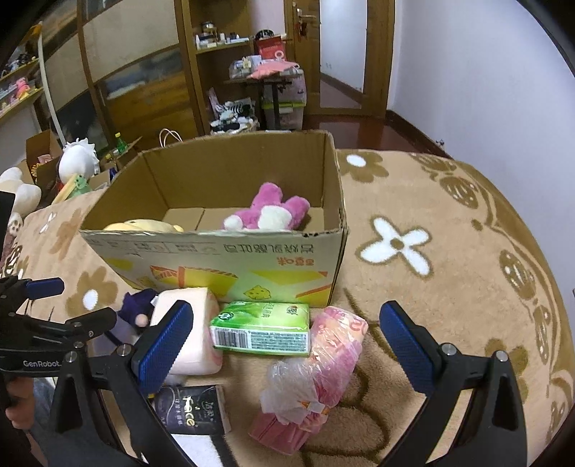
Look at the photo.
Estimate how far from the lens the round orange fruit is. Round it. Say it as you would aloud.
Not in view.
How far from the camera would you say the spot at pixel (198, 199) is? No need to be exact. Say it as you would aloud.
Two hundred ninety-six millimetres.
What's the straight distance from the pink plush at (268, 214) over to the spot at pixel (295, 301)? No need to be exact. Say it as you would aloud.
Ninety-one millimetres.
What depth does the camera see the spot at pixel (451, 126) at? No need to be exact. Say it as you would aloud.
One thousand twenty-five millimetres.
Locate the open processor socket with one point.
Open processor socket not visible.
